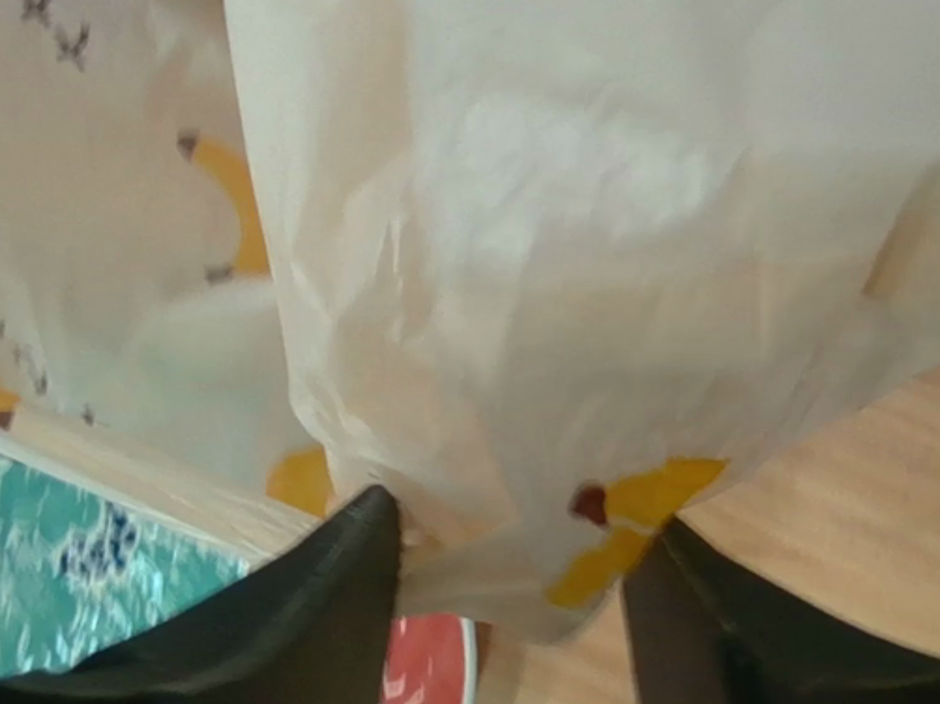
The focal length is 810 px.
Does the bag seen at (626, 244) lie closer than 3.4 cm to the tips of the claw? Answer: No.
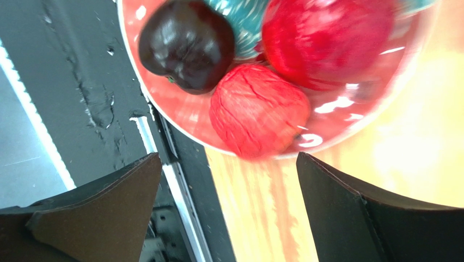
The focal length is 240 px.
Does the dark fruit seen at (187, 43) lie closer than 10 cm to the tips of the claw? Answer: Yes.
